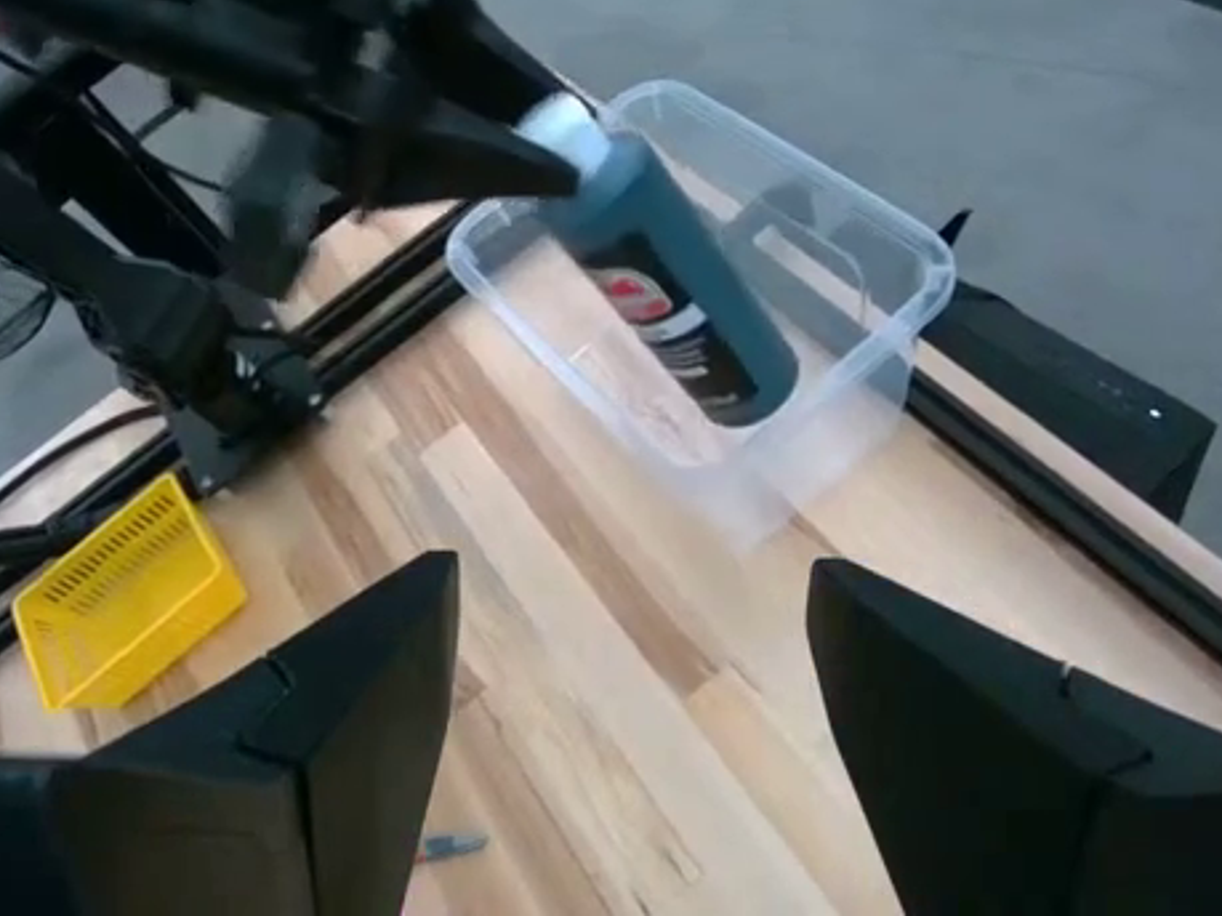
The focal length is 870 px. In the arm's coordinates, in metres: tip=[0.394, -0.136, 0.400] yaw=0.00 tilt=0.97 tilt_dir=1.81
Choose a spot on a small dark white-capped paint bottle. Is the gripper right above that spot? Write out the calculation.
Small dark white-capped paint bottle: at (666, 275)
Spot straight below the gripper: (834, 892)
Offset right in the picture ~ -0.017 m
Offset up in the picture ~ 0.190 m
Picture right, in the arm's axes = (cos(yaw), sin(yaw)) = (cos(0.00), sin(0.00)) = (1.000, 0.000)
Picture up, in the arm's axes = (-sin(yaw), cos(yaw)) = (0.000, 1.000)
Move = offset right * picture right + offset up * picture up = -0.017 * (1.000, 0.000) + 0.190 * (0.000, 1.000) = (-0.017, 0.190) m
Target = tip + move = (0.394, -0.136) + (-0.017, 0.190) = (0.377, 0.054) m
Length of the move = sqrt((-0.017)**2 + 0.190**2) = 0.191 m
Lined up (within 0.02 m)? 0.191 >= 0.02, so no
